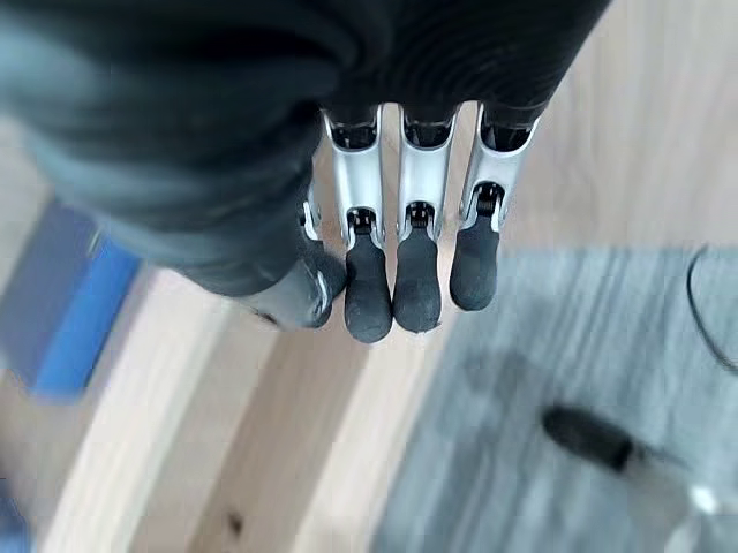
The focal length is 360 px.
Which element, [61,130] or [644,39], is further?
[644,39]

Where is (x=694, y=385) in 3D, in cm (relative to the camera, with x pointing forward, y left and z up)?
(47.3, -45.1, -11.9)

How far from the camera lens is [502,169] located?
0.386ft

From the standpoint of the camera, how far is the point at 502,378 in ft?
1.963

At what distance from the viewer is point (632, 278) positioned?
1.790 ft

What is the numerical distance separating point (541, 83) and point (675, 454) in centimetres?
59.9

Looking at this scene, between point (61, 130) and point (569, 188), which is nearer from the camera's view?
point (61, 130)

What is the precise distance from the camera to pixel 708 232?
422 mm

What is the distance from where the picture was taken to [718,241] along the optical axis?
0.435 meters

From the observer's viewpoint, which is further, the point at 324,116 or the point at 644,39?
the point at 644,39

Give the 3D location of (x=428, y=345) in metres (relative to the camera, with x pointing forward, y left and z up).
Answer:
(0.622, -0.134, -0.087)

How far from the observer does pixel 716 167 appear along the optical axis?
0.326 meters

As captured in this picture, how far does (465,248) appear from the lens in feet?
0.396

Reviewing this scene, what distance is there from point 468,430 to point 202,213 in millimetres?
636

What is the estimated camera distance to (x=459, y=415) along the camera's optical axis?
614mm

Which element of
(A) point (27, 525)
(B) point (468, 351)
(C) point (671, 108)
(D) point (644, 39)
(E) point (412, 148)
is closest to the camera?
(E) point (412, 148)

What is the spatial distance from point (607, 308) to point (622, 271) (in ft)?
0.202

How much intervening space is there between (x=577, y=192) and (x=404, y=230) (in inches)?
14.95

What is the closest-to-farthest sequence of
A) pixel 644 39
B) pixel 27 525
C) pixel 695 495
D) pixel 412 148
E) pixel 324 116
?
pixel 324 116
pixel 412 148
pixel 644 39
pixel 27 525
pixel 695 495

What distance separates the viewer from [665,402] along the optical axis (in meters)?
0.484

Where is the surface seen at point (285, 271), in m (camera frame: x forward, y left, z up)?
(0.080, 0.014, 0.005)

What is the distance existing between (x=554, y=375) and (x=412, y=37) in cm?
61.7
